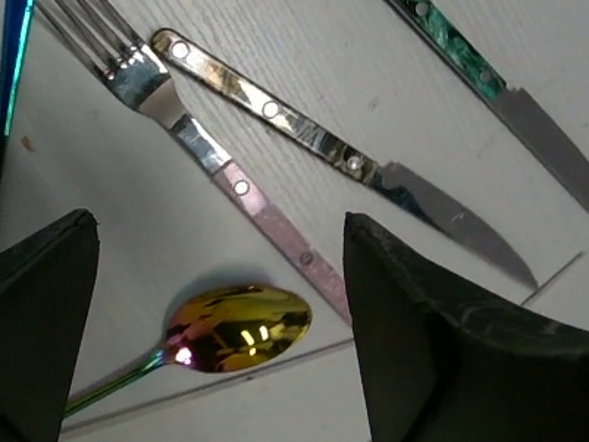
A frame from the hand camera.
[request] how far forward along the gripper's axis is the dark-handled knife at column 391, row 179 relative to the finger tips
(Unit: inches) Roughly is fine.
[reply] 3 in
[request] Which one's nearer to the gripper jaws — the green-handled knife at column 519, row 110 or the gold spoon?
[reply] The gold spoon
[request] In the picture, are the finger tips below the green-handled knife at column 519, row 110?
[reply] Yes
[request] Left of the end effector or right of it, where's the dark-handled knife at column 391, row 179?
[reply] Right
